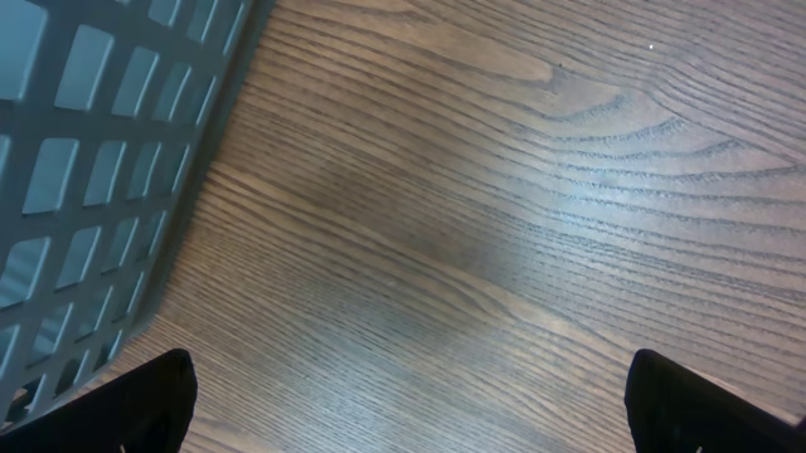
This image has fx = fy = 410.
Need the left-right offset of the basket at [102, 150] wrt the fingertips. Left by 11.2 centimeters.
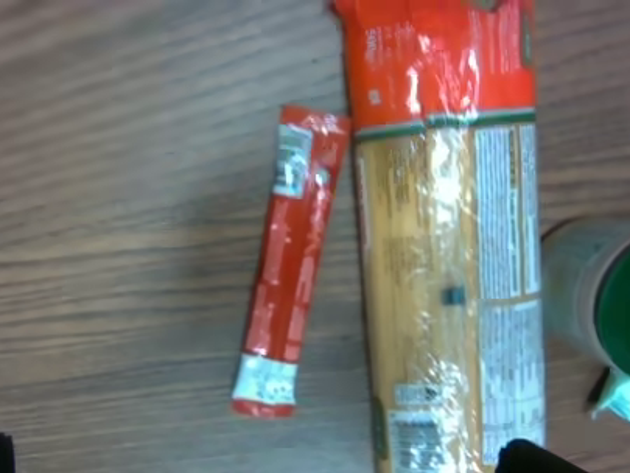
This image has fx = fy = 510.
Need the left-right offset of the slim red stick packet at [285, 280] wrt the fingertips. Right by 1.3 centimeters.
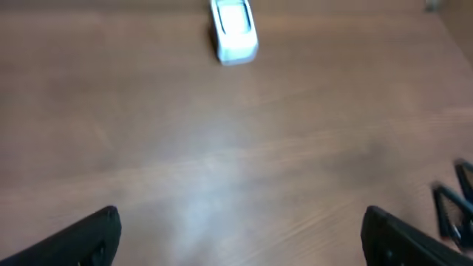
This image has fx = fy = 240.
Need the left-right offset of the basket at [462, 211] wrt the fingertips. Right by 31.4 centimeters.
